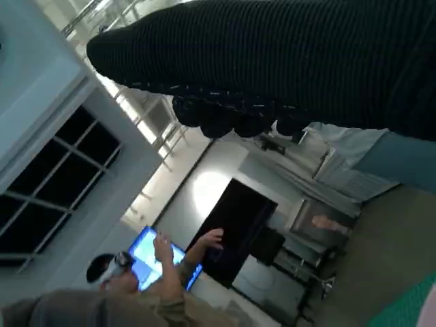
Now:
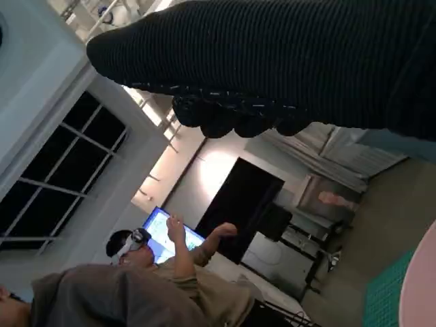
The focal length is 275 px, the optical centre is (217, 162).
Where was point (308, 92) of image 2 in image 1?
on the gripper
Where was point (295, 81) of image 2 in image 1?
on the gripper
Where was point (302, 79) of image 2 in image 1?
on the gripper
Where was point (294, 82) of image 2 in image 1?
on the gripper
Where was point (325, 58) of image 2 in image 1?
on the gripper
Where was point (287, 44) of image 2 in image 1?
on the gripper
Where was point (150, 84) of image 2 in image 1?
on the gripper
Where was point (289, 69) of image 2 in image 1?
on the gripper
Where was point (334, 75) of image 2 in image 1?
on the gripper
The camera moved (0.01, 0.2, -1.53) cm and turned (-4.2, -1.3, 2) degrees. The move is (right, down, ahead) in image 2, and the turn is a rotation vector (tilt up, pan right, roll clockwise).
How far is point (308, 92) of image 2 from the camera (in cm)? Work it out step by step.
Same point in image 1: it moves with the camera, so can't triangulate
Estimated depth ~ 6.2 cm
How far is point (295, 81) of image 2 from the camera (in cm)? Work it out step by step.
Same point in image 1: it moves with the camera, so can't triangulate
Estimated depth ~ 6.2 cm
